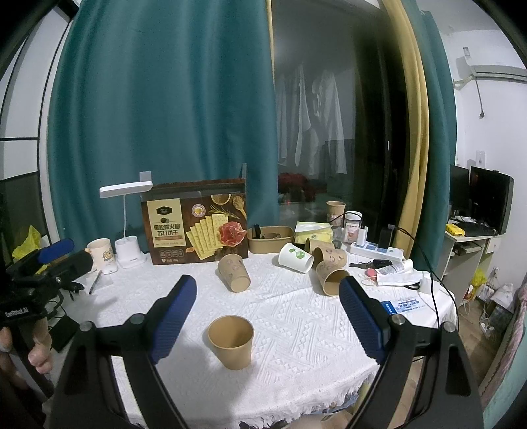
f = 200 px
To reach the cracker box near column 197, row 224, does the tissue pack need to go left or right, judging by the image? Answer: left
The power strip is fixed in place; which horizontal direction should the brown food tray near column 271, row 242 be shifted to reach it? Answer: right
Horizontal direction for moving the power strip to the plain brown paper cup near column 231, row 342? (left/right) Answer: left
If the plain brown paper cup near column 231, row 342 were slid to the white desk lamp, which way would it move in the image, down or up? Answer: up
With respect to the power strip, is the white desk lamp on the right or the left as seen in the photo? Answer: left
